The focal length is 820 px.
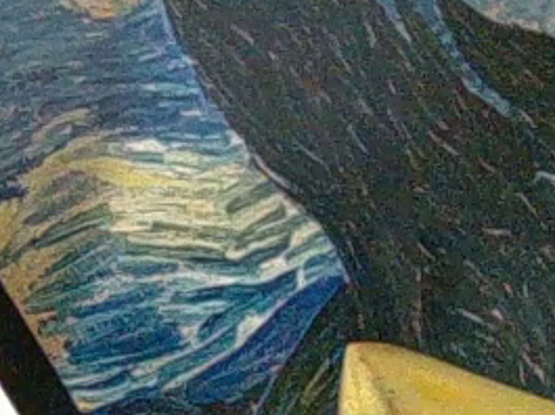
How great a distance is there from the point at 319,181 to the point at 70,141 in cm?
3.0

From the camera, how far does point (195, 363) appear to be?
0.310 ft

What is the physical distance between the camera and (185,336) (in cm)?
9.4

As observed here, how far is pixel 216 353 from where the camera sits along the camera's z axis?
9.5cm

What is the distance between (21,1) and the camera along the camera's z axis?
0.090m

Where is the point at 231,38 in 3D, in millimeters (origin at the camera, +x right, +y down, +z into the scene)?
(-6, -20, 97)

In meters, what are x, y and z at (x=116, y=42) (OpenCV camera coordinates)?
(-0.019, -0.019, 0.092)

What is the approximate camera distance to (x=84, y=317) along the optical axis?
9.0 centimetres

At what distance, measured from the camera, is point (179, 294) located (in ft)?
0.308

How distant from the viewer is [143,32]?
0.093m

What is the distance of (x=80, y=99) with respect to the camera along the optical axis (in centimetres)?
9.1

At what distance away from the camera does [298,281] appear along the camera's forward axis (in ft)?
0.326

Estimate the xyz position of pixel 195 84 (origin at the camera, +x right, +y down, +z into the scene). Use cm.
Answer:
(-1.0, -1.4, 9.5)
